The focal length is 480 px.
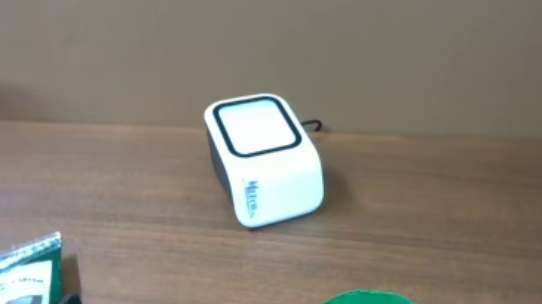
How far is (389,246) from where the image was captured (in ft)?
1.353

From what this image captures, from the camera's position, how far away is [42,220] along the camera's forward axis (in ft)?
1.624

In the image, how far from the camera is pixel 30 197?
537 millimetres

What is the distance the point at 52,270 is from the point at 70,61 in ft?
1.272

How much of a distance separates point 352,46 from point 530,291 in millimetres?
345

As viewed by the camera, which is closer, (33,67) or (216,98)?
(216,98)

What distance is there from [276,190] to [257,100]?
0.366 ft

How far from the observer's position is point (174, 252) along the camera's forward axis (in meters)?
0.430

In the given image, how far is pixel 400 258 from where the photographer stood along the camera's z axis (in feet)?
1.302

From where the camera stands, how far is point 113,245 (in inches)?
17.57

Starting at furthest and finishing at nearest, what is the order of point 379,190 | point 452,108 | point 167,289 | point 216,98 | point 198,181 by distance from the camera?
point 216,98, point 452,108, point 198,181, point 379,190, point 167,289

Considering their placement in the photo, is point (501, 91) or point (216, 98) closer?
point (501, 91)

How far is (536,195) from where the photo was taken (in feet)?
1.528

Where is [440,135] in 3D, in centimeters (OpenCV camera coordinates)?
(21.9, -2.1, 60.5)

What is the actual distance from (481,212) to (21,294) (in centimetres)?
39.1

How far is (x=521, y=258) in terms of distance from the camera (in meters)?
0.381

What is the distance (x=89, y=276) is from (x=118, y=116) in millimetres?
350

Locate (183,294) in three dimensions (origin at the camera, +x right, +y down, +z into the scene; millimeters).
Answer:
(-67, 110, 382)

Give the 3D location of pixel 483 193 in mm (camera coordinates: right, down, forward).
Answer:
(219, 43, 477)

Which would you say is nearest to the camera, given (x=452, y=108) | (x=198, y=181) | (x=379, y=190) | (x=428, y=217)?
(x=428, y=217)

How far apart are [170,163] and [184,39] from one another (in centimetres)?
16.6

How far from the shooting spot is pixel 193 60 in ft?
2.112
